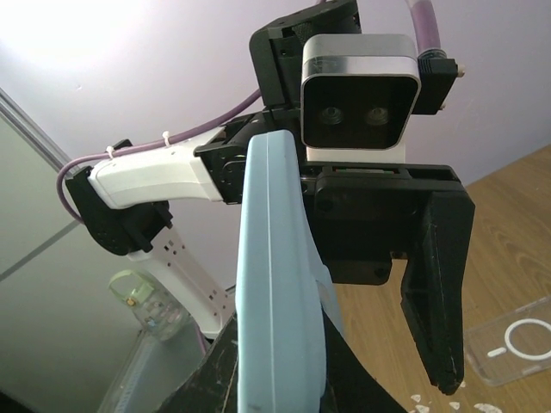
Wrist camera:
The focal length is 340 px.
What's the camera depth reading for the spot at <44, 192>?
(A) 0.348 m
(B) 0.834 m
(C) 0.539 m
B

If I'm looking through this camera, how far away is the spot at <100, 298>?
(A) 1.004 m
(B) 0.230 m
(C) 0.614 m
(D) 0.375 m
A

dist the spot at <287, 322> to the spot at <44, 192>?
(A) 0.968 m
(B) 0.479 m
A

